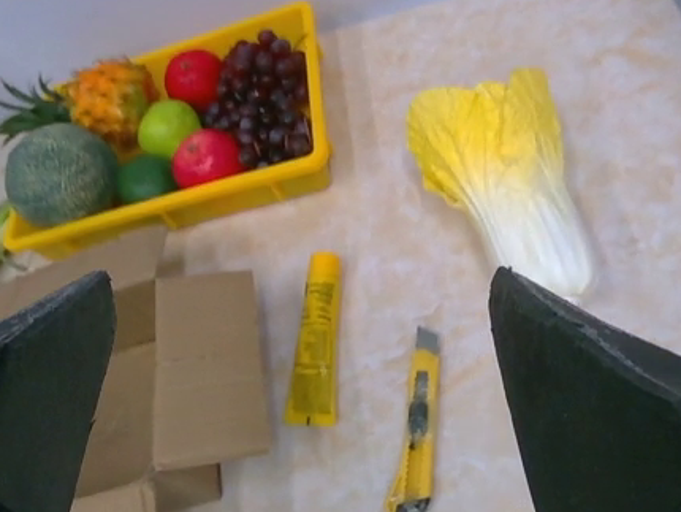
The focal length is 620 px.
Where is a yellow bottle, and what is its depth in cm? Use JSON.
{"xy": [311, 405], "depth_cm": 50.0}
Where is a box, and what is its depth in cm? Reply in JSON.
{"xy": [181, 409], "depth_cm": 44.6}
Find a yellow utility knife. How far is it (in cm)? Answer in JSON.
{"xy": [409, 496], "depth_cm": 44.7}
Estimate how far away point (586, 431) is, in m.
0.095
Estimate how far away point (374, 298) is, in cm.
55.6
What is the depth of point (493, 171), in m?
0.486
